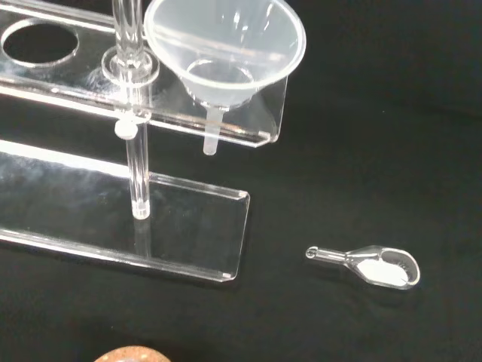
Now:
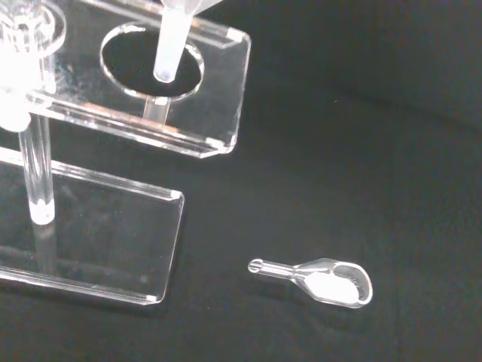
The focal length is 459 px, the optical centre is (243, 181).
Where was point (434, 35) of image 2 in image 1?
[481, 46]
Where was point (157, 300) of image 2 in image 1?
[231, 277]
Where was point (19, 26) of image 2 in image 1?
[129, 66]
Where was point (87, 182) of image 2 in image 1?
[173, 187]
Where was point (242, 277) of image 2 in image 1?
[301, 262]
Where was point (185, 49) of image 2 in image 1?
[242, 72]
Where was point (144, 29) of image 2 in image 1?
[211, 61]
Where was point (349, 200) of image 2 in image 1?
[398, 197]
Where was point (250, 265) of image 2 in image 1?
[307, 252]
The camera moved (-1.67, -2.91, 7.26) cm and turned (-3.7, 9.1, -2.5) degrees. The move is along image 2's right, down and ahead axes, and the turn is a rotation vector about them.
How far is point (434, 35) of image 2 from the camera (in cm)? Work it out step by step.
In image 1: (481, 46)
Lens distortion: small
Without the rotation = (481, 46) rotated by (3.7, -9.1, 2.5) degrees = (404, 32)
Disparity in x = 404 - 434 = -30 px
Pixels from centre = 404 - 243 = 161 px
Depth = (focal length * move right - pixels from centre * move ahead) / disparity = (459 * (-1.67) - 161 * 7.26) / (-30) = (-766.53 - 1168.86) / (-30) = -1935.39 / (-30) = 64.5 cm
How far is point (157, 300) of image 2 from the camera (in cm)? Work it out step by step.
In image 1: (231, 277)
Lens distortion: small
Without the rotation = (231, 277) rotated by (3.7, -9.1, 2.5) degrees = (154, 246)
Disparity in y = 246 - 300 = -54 px
Pixels from centre = 246 - 181 = 65 px
Depth = (focal length * move down - pixels from centre * move ahead) / disparity = (459 * (-2.91) - 65 * 7.26) / (-54) = (-1335.69 - 471.9) / (-54) = -1807.59 / (-54) = 33.5 cm
